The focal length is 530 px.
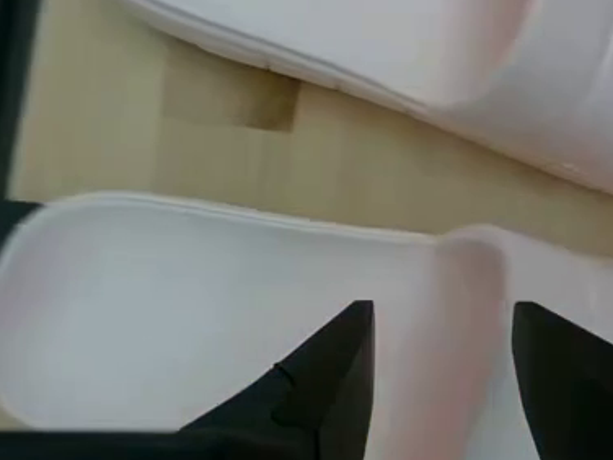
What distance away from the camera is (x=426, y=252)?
17.5 centimetres

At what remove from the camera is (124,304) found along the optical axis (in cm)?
18.7

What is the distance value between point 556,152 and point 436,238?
0.158 feet

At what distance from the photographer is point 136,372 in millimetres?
185

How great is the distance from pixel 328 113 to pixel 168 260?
2.91 inches

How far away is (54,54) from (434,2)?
0.432 ft

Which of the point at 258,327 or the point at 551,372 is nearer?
the point at 551,372

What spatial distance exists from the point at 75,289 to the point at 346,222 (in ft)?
0.299

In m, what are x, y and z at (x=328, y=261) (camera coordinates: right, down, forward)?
(0.008, 0.011, 0.183)

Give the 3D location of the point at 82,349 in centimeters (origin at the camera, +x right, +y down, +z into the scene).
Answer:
(-7.2, 3.9, 18.6)

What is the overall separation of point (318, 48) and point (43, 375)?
0.442 ft

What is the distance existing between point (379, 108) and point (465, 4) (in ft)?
0.155

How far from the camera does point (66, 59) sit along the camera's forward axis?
197 millimetres

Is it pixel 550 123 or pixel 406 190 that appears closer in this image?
pixel 550 123

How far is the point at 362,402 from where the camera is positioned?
8.5 centimetres

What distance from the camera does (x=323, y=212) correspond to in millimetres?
187

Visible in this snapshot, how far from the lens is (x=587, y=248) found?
0.175 meters

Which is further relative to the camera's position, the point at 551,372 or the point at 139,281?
the point at 139,281

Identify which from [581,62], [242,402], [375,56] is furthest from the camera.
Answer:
[375,56]

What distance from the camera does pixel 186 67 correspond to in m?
0.194

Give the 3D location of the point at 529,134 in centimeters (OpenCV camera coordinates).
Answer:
(6.3, -2.7, 14.2)

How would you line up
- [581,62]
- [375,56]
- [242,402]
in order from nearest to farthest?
[242,402] < [581,62] < [375,56]

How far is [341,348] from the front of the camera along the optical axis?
3.16 inches
